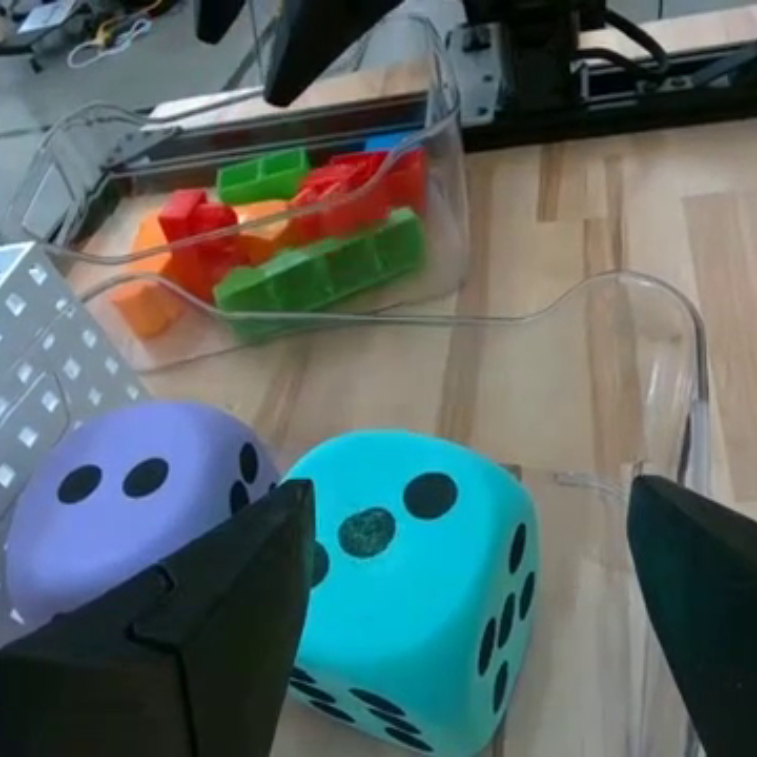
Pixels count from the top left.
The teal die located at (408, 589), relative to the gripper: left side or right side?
Left.
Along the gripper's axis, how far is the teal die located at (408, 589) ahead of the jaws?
6.3 centimetres forward.
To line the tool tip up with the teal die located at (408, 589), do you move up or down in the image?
Move the hand down.
